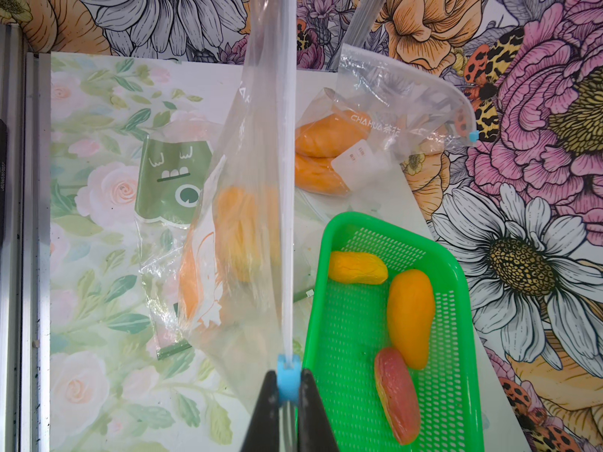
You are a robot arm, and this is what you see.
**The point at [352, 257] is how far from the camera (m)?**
It's roughly 0.441 meters from the lens.

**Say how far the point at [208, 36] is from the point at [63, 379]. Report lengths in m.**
I'd say 0.646 meters.

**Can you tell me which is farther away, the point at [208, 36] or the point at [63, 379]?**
The point at [208, 36], I'd say.

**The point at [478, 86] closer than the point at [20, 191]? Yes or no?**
no

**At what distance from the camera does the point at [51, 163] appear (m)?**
I'd say 0.379 meters.

